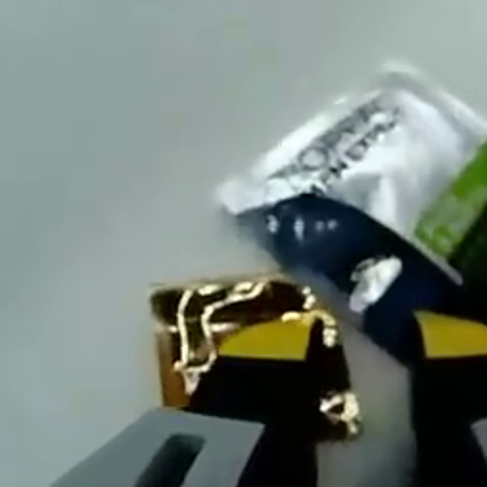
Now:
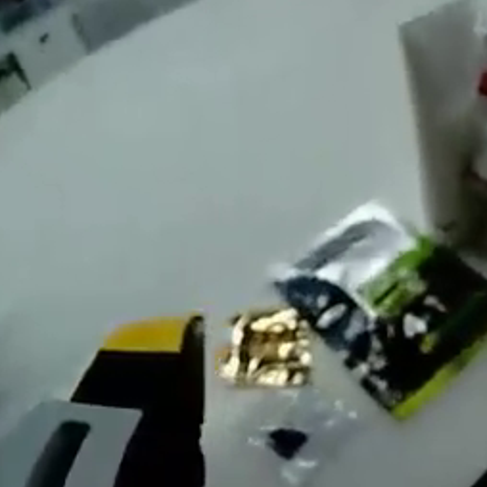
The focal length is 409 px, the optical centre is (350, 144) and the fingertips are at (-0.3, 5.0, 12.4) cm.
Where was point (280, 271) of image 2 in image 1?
[236, 194]
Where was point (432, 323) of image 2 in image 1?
out of view
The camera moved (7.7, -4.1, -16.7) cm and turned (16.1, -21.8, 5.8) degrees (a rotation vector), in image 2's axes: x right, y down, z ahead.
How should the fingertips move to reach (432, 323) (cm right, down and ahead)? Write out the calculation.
Same point in image 1: out of view, so can't triangulate
Depth ≈ 25.4 cm
Right of the camera ≈ 5.5 cm
Down from the camera ≈ 12.1 cm
From the fingertips = (right, down, depth) − fingertips = (5.5, 12.1, 25.4) − (-0.3, 5.0, 12.4) = (5.8, 7.1, 13.0) cm
Between the fingers? no
